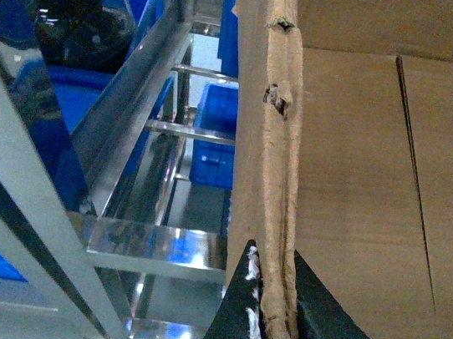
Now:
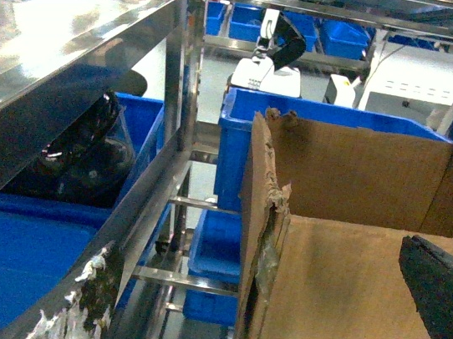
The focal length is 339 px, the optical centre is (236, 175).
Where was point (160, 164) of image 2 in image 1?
[162, 31]
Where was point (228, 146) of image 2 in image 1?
[232, 0]
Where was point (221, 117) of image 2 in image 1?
out of view
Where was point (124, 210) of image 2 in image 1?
[133, 66]
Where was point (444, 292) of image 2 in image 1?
on the gripper
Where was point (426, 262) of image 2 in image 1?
on the gripper
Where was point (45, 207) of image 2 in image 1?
[55, 71]
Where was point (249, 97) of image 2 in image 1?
out of view
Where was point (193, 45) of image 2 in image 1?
out of view
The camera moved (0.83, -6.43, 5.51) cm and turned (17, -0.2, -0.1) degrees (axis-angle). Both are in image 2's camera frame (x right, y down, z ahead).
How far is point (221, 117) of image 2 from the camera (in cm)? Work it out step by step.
Match in image 1: out of view, so can't triangulate
Estimated depth ≈ 55.7 cm
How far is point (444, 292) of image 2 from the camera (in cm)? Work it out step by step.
Match in image 1: it moves with the camera, so can't triangulate
Estimated depth ≈ 8.2 cm
